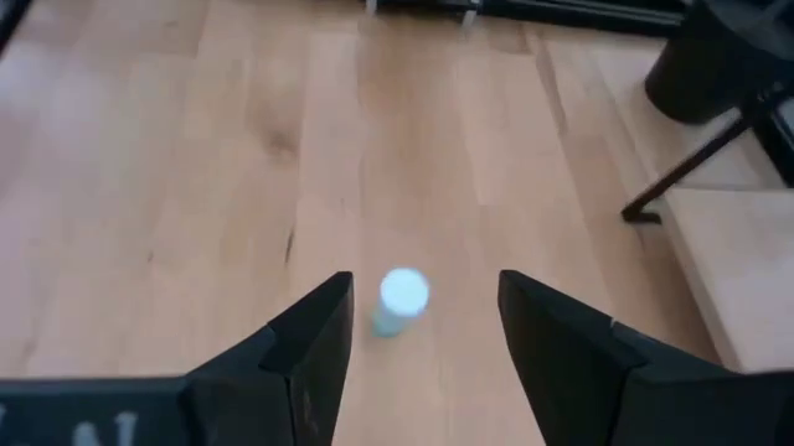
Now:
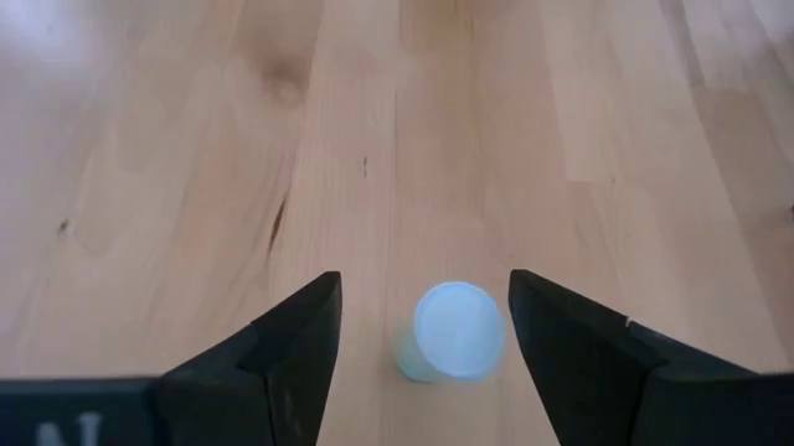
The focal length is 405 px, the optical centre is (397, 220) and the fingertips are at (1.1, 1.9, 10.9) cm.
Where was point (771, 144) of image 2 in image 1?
[610, 171]
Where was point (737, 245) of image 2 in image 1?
[586, 239]
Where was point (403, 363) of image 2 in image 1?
[378, 327]
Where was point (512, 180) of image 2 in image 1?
[440, 205]
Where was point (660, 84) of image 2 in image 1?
[539, 134]
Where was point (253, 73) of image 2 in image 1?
[260, 143]
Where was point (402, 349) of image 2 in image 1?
[376, 317]
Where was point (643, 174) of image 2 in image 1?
[526, 197]
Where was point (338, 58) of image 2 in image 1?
[317, 129]
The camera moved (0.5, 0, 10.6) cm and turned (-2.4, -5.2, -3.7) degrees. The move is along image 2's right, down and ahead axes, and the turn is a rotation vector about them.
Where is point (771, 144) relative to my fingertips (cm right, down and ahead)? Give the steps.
Match in image 1: (610, 171)
Lens distortion: small
With the camera's turn undone = (610, 171) rotated by (2.4, 5.2, 3.7) degrees = (664, 166)
Disparity in x = 664 - 771 = -107 px
Pixels from centre = 664 - 397 = 267 px
Depth = (focal length * move right - pixels from centre * move ahead) / disparity = (405 * 0.5 - 267 * 10.6) / (-107) = (202.5 - 2830.2) / (-107) = -2627.7 / (-107) = 24.6 cm
Right of the camera: about 23.1 cm
Down from the camera: about -4.7 cm
Offset = (right, down, depth) - fingertips = (23.1, -4.7, 24.6) - (1.1, 1.9, 10.9) = (22.0, -6.6, 13.7) cm
Would the fingertips close on that exact spot? no
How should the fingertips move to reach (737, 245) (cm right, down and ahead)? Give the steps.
Match in image 1: (586, 239)
Lens distortion: small
With the camera's turn undone = (586, 239) rotated by (2.4, 5.2, 3.7) degrees = (631, 236)
Disparity in x = 631 - 737 = -106 px
Pixels from centre = 631 - 397 = 234 px
Depth = (focal length * move right - pixels from centre * move ahead) / disparity = (405 * 0.5 - 234 * 10.6) / (-106) = (202.5 - 2480.4) / (-106) = -2277.9 / (-106) = 21.5 cm
Right of the camera: about 18.4 cm
Down from the camera: about 1.4 cm
Offset = (right, down, depth) - fingertips = (18.4, 1.4, 21.5) - (1.1, 1.9, 10.9) = (17.3, -0.5, 10.6) cm
Would the fingertips close on that exact spot? no
